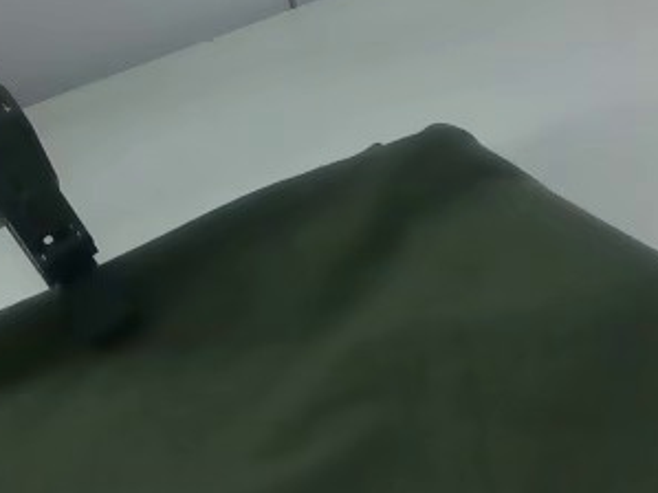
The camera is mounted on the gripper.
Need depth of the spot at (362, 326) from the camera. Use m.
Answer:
0.415
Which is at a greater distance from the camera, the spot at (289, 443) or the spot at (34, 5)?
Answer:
spot at (34, 5)
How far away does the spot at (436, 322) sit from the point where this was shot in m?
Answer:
0.408
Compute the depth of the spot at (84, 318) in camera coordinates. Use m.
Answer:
0.431
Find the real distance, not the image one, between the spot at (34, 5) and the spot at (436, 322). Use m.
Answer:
0.431
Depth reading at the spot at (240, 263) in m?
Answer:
0.454
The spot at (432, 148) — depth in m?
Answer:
0.475
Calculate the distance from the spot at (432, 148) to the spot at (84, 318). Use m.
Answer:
0.137
